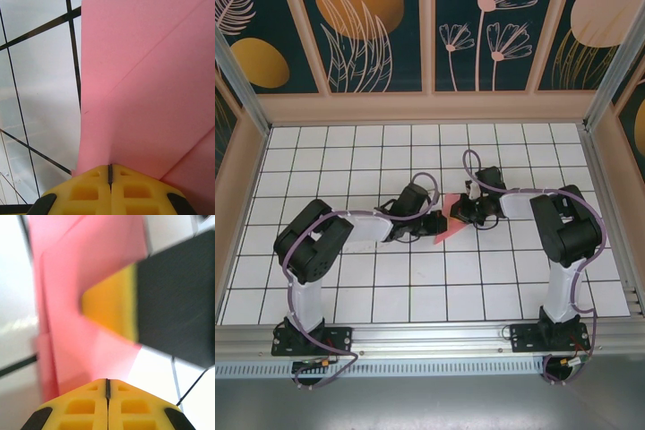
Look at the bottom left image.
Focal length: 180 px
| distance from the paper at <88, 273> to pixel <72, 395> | 7.1 cm |
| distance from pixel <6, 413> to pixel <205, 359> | 9.2 cm |
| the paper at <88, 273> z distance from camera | 11.0 cm |
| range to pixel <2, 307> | 7.9 cm |
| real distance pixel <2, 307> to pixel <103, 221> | 8.5 cm |
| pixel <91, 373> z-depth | 11.0 cm |
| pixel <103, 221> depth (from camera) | 11.9 cm |
